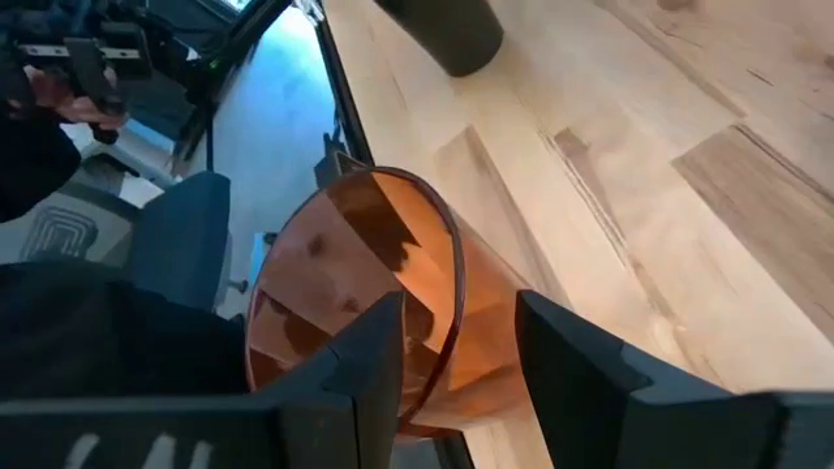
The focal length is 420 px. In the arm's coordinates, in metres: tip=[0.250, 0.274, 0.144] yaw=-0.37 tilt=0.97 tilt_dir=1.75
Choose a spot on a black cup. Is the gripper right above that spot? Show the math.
Black cup: at (456, 28)
Spot straight below the gripper: (621, 366)
Gap right in the image ≈ -0.064 m
Gap up in the image ≈ 0.248 m
Image right, in the arm's axes = (cos(yaw), sin(yaw)) = (cos(-0.37), sin(-0.37)) = (0.932, -0.362)
Image up, in the arm's axes = (-sin(yaw), cos(yaw)) = (0.362, 0.932)
Move = gap right · image right + gap up · image up = -0.064 · (0.932, -0.362) + 0.248 · (0.362, 0.932) = (0.030, 0.254) m
Goal = tip + move = (0.250, 0.274) + (0.030, 0.254) = (0.280, 0.528) m
Distance to move = √(0.030² + 0.254²) = 0.256 m
Lined up (within 0.02 m)? 0.256 ≥ 0.02, so no
